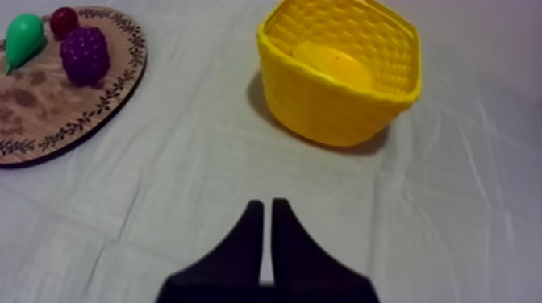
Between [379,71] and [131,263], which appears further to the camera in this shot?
[379,71]

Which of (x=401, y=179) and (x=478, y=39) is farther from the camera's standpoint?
(x=478, y=39)

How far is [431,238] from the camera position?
0.317 meters

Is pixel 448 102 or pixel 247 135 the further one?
pixel 448 102

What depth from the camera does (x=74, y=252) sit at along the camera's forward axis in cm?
22.9

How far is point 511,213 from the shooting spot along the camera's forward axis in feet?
1.202

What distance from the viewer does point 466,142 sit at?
0.424m

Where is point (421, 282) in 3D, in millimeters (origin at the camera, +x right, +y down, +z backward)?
(148, 136, -284)

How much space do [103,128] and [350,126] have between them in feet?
0.873

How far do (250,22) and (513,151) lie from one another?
50.7 centimetres

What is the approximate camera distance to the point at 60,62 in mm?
339

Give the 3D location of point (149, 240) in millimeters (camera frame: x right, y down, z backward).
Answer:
(-116, 78, -255)

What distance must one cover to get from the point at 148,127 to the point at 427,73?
1.500ft

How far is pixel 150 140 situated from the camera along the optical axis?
1.026 ft

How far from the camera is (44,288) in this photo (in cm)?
20.1

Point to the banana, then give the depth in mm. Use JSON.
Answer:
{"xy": [332, 64], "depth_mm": 440}

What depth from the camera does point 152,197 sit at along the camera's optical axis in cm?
27.9

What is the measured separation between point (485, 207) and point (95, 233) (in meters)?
0.468
